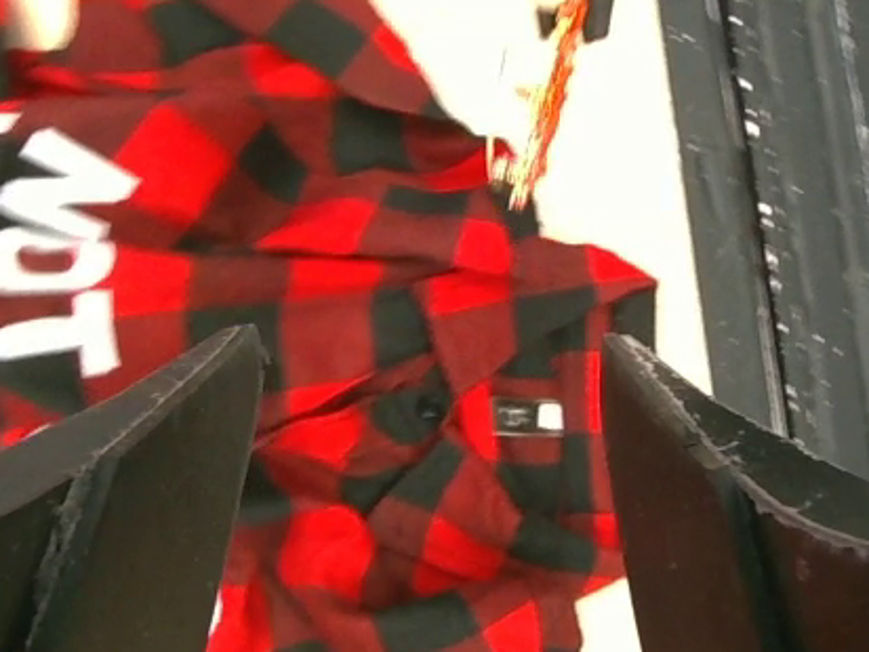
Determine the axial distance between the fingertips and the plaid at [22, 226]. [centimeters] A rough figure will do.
10cm
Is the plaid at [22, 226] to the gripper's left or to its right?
Left
